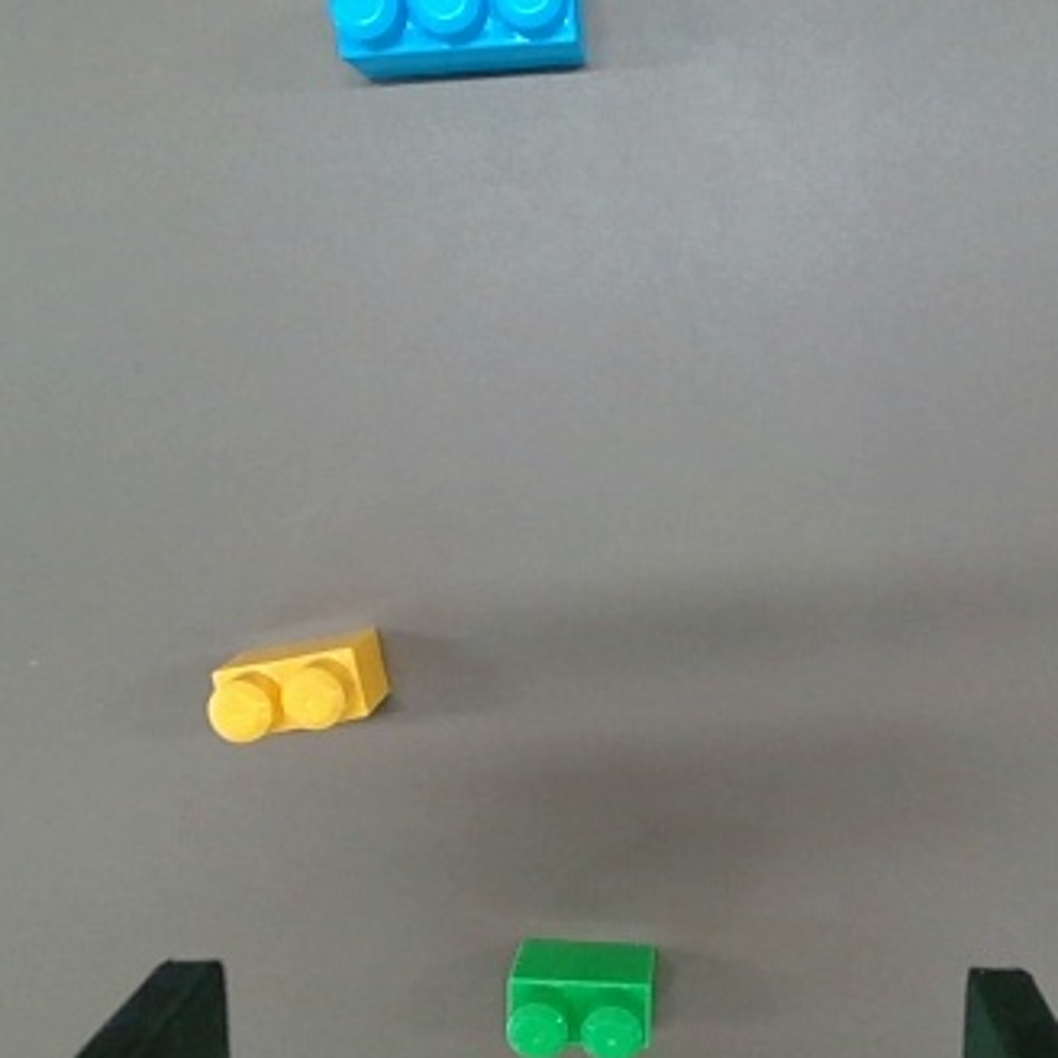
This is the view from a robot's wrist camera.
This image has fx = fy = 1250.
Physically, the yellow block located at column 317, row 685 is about 75 millimetres in length.
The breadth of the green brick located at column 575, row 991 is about 44 millimetres.
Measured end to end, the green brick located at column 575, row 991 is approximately 63 millimetres.
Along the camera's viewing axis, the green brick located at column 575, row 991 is 541 millimetres out.
